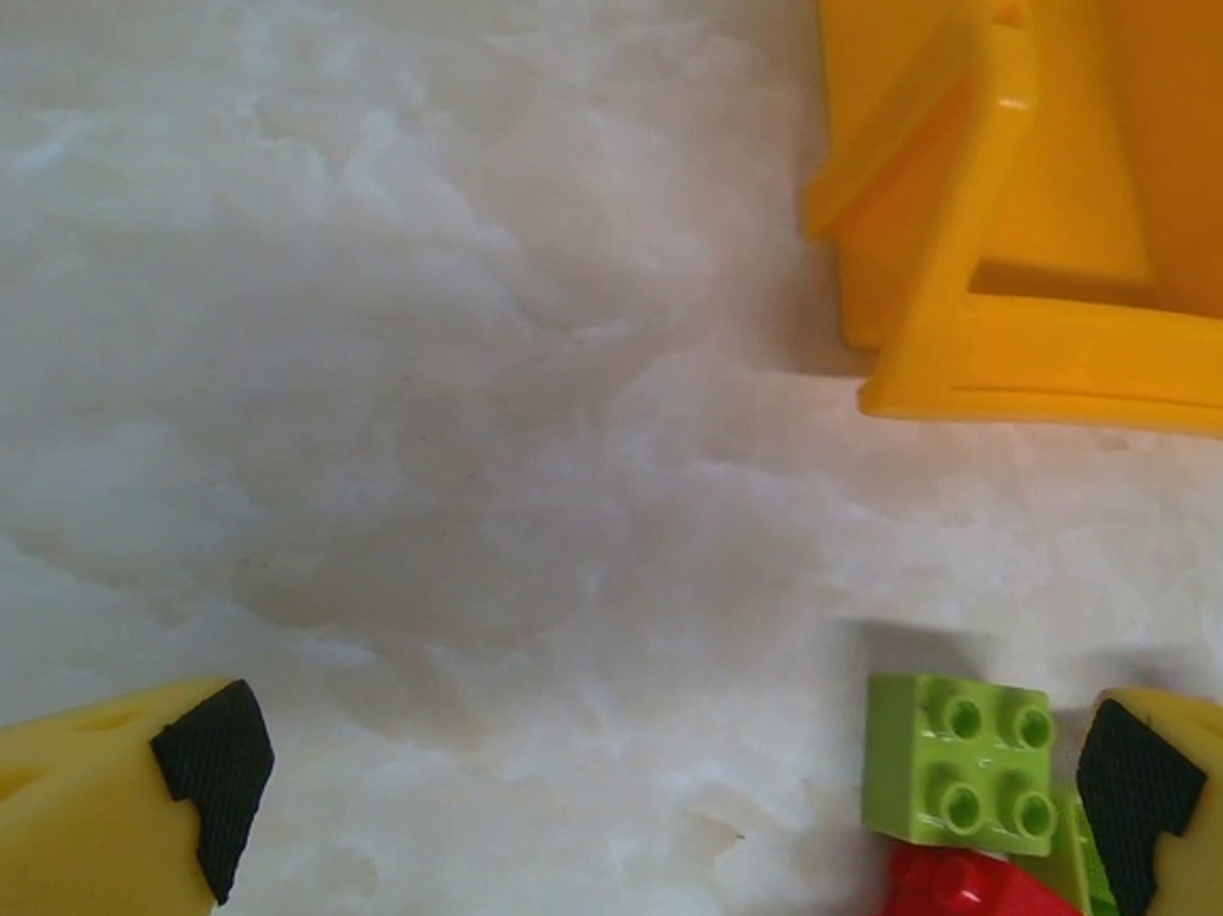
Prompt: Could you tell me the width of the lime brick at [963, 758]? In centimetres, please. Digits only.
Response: 3.7

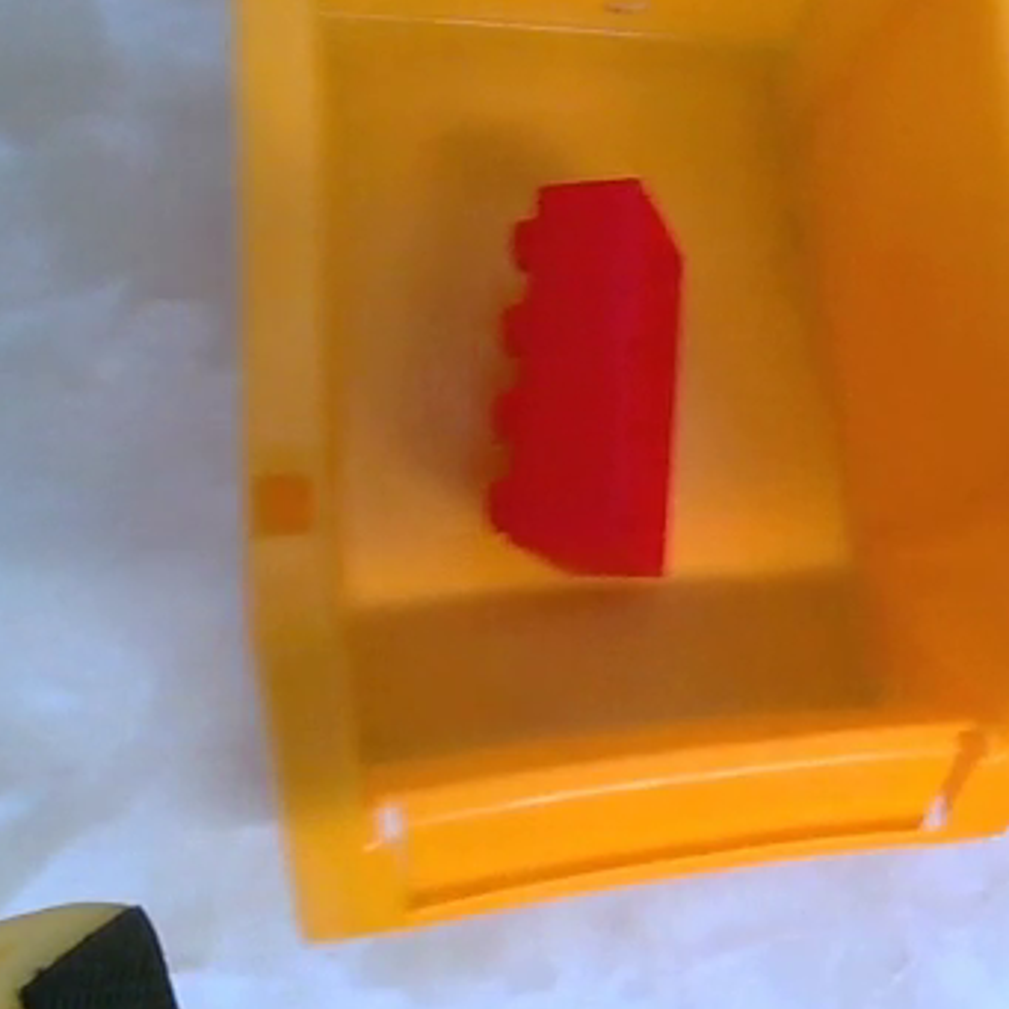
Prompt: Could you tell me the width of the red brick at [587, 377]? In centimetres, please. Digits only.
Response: 3.0

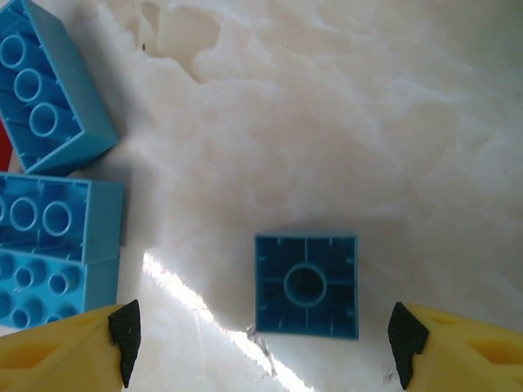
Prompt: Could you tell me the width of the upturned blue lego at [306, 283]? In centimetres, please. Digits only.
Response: 3.2

